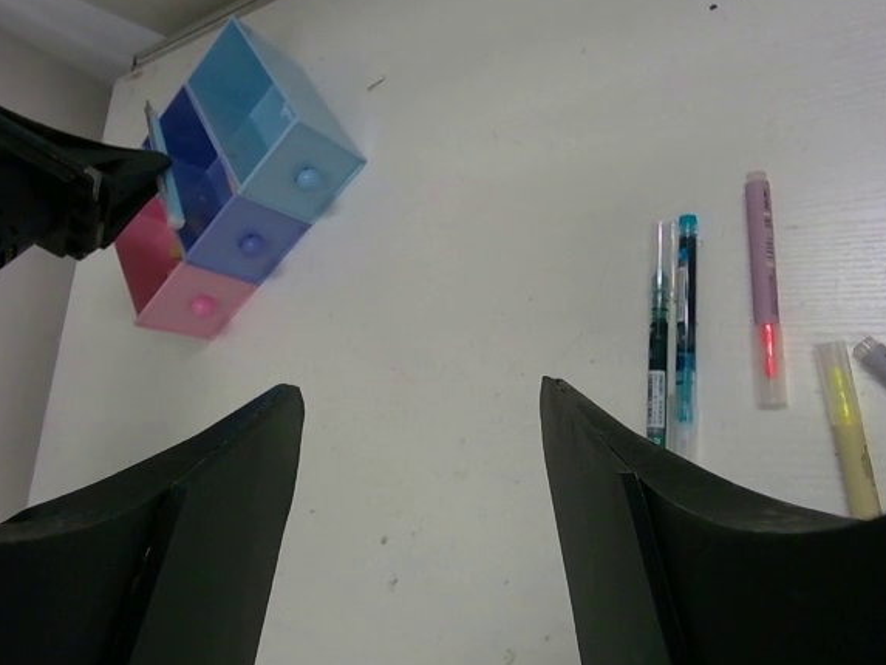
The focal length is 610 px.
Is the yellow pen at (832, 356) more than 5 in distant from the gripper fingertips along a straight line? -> Yes.
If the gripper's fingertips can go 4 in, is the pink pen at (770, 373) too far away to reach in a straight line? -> Yes.
